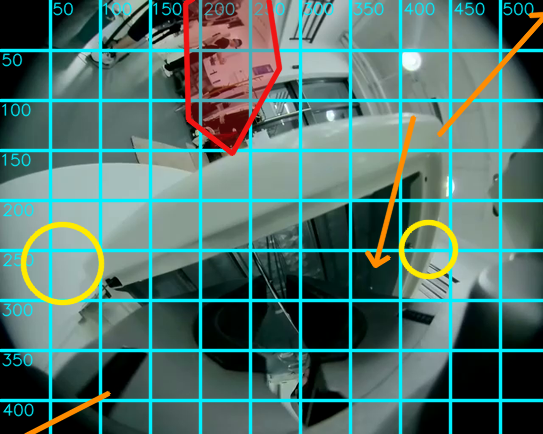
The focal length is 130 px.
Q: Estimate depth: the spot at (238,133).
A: 7.9 feet
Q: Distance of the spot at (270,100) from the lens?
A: 7.8 feet
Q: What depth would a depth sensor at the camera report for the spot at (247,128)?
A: 8.0 feet
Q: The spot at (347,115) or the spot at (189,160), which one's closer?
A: The spot at (189,160)
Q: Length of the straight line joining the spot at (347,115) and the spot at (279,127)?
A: 6.7 feet
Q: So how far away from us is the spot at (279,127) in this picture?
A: 8.6 feet
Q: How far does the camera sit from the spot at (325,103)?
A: 8.4 feet
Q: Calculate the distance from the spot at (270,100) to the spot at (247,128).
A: 3.0 feet
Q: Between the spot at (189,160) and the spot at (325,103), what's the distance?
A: 11.3 feet
